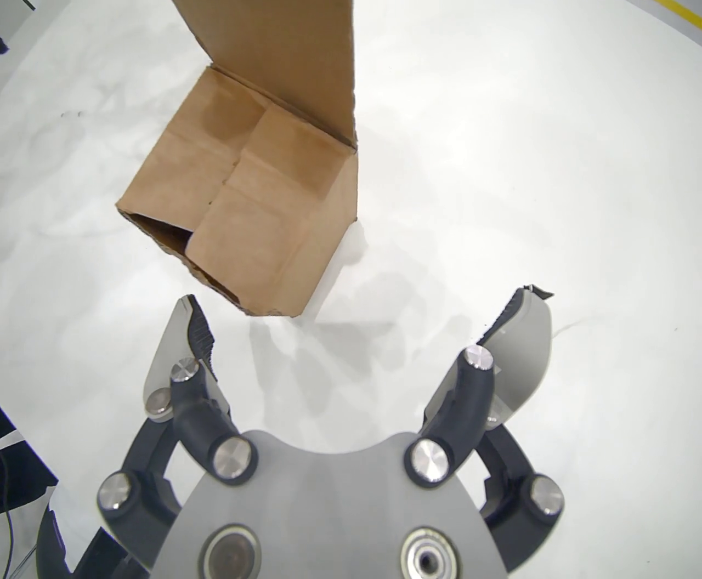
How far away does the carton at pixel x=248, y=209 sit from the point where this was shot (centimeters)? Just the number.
10.6
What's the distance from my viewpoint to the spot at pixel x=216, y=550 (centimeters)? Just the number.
4.3
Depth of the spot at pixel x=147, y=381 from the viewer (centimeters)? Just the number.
8.3
